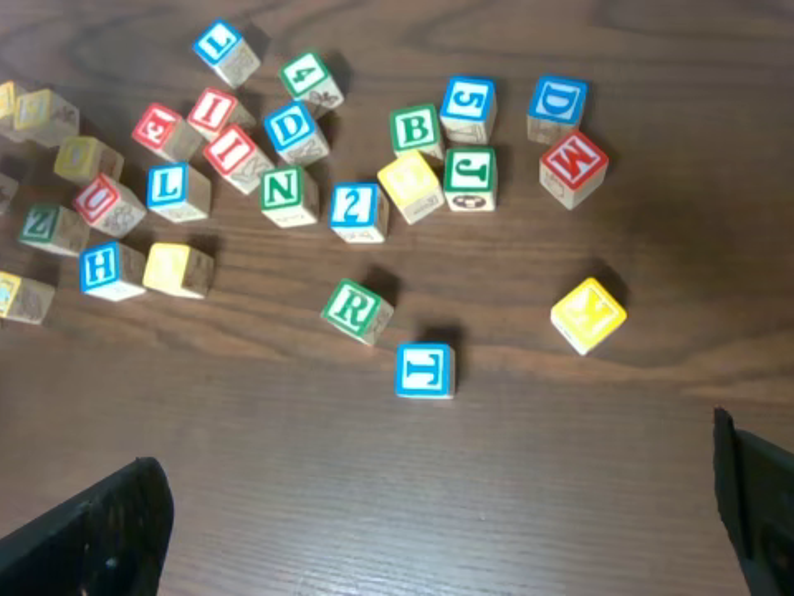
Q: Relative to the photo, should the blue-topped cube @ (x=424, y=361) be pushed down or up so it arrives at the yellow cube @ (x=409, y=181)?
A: Up.
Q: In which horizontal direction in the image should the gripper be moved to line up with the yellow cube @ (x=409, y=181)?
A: Left.
